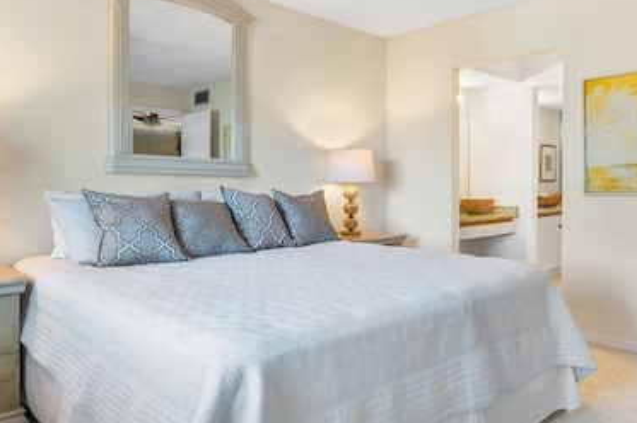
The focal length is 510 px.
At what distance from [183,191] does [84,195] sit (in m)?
0.71

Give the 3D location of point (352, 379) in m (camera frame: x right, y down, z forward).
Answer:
(0.10, 0.47, 1.46)

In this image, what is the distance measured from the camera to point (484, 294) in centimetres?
199

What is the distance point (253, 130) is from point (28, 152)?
1.50 metres

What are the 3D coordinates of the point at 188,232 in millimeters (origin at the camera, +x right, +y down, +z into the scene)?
(-688, 109, 2736)

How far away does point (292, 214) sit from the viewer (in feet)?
10.9

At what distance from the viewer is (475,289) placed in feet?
6.48

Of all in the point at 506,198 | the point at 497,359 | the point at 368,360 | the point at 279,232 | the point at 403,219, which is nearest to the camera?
the point at 368,360

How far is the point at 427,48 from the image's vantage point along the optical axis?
4413 millimetres

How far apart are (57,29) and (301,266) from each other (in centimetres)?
192

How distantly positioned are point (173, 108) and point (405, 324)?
232cm

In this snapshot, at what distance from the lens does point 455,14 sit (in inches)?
159

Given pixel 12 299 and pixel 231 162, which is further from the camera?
pixel 231 162

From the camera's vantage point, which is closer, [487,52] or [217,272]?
[217,272]

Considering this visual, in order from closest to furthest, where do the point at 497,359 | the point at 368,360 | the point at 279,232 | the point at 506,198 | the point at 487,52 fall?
the point at 368,360 → the point at 497,359 → the point at 279,232 → the point at 487,52 → the point at 506,198

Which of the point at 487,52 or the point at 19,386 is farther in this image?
the point at 487,52

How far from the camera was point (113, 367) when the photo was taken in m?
1.59

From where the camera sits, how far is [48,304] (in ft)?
7.03

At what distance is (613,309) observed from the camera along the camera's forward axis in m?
3.43

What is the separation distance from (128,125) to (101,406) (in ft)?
6.34

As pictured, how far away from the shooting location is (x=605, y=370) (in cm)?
301

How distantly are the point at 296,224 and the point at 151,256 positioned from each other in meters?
1.05

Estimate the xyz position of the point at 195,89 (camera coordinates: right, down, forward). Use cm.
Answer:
(-83, -82, 342)
